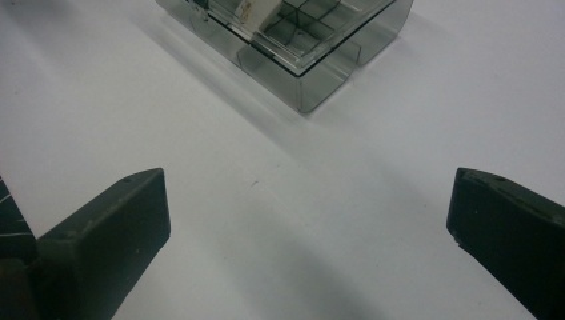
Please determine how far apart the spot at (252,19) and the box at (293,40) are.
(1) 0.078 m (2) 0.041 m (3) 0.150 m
(2) 0.041 m
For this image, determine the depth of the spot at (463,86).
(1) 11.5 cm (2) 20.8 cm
(2) 20.8 cm
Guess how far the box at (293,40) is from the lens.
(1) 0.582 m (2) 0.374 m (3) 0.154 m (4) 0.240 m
(4) 0.240 m
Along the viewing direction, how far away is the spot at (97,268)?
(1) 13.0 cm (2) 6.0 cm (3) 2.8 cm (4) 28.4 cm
(2) 6.0 cm
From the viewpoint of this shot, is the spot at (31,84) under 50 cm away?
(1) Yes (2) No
(1) Yes
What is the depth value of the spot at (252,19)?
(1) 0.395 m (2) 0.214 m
(2) 0.214 m
